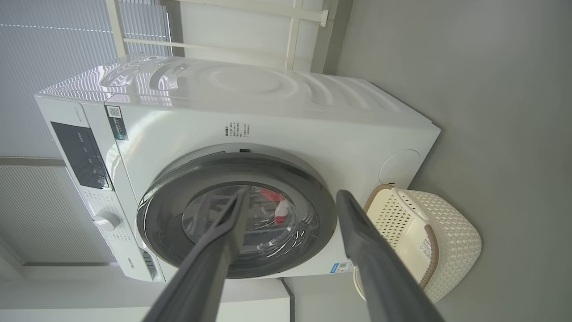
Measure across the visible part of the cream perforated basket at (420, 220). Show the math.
Physical span ~ 22.1 cm
Edge pixels: (394, 186), (463, 278)
Apparent span = sqrt((463 - 394)**2 + (278 - 186)**2) = 115 px
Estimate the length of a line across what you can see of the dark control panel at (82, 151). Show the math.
Physical span ~ 14.8 cm
Edge pixels: (70, 124), (99, 188)
Apparent span = sqrt((99 - 70)**2 + (188 - 124)**2) = 70 px
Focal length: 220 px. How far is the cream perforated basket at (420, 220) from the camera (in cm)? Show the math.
Distance = focal length * physical span / apparent span = 220 * 22.1 / 115 = 42.3 cm
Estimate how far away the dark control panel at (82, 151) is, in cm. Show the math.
Distance = focal length * physical span / apparent span = 220 * 14.8 / 70 = 46.5 cm
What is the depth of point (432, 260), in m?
0.371
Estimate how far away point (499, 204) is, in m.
0.401
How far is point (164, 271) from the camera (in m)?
0.688
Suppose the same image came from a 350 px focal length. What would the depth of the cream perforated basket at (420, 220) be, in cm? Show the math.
Distance = focal length * physical span / apparent span = 350 * 22.1 / 115 = 67.3 cm
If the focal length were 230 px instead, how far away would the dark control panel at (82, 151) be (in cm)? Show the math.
Distance = focal length * physical span / apparent span = 230 * 14.8 / 70 = 48.6 cm
